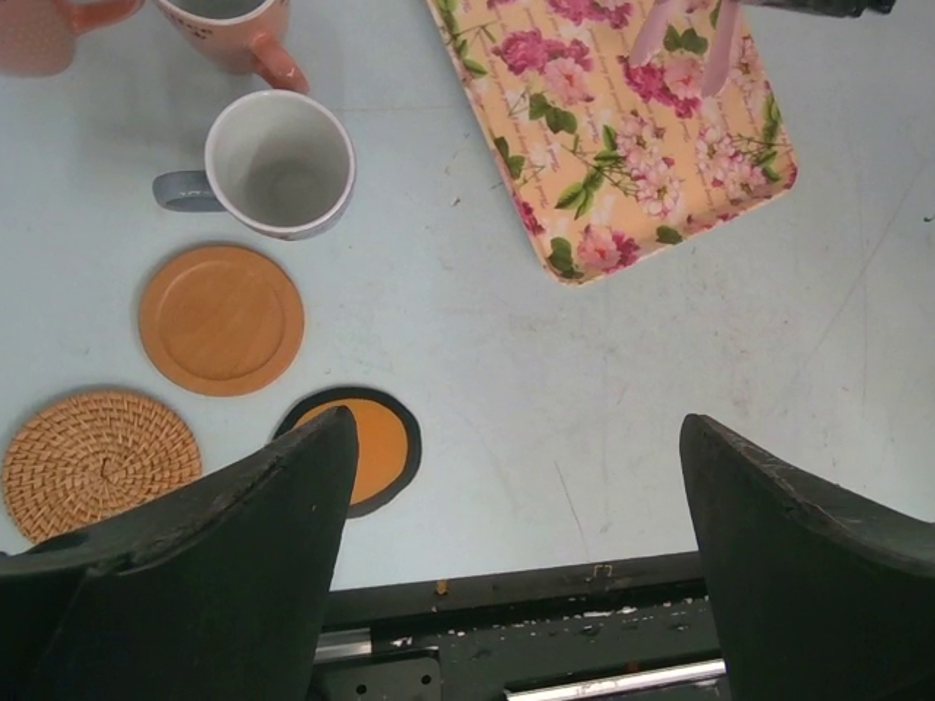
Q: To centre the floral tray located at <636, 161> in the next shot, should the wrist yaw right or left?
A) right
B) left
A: A) right
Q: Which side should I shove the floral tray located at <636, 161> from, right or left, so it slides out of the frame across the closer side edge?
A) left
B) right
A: A) left
